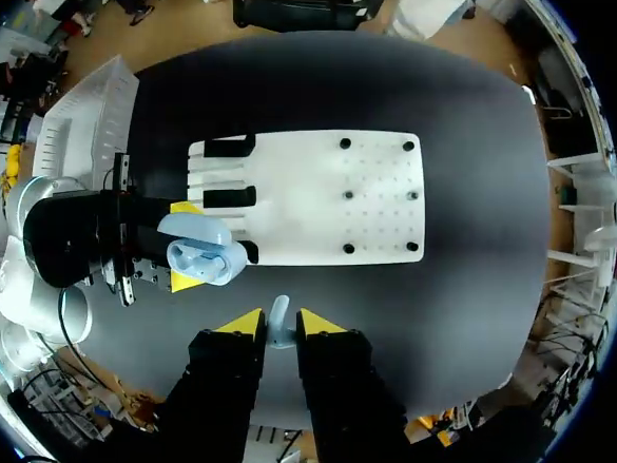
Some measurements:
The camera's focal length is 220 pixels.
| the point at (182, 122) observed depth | 10.0 in. |
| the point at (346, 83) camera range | 9.7 in. |
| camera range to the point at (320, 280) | 10.5 in. |
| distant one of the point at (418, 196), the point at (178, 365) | The point at (178, 365). |
